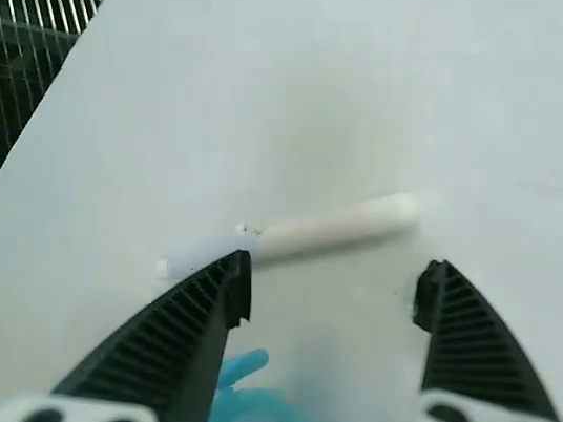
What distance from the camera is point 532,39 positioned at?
0.485ft

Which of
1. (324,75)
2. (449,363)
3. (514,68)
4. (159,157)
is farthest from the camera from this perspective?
(159,157)

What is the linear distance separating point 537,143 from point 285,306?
12.3 centimetres

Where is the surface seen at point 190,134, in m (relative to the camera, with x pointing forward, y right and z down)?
(0.264, -0.051, -0.043)

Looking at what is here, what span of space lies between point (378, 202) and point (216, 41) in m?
0.13

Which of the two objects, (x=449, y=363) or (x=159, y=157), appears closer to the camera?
(x=449, y=363)

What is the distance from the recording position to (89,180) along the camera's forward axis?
1.123 feet

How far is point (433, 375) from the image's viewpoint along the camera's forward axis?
8.9 centimetres

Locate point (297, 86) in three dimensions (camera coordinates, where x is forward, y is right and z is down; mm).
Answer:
(212, 7, -56)

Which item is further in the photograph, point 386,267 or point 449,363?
point 386,267

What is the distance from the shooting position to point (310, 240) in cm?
19.8

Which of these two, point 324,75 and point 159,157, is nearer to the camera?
point 324,75

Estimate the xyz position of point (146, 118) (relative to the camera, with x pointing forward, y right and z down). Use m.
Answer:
(0.294, -0.084, -0.058)

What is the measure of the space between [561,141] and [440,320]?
0.248ft

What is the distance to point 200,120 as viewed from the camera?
258 mm

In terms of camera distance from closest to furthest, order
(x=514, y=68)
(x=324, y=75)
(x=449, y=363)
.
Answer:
(x=449, y=363)
(x=514, y=68)
(x=324, y=75)

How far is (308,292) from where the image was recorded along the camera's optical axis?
0.681 feet

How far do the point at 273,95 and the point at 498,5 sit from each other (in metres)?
0.10

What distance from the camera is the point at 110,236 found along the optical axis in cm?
32.3

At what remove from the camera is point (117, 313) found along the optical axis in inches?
12.52

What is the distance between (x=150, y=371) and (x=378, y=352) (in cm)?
11.5

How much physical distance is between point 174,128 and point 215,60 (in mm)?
49

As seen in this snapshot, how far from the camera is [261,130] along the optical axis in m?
0.23
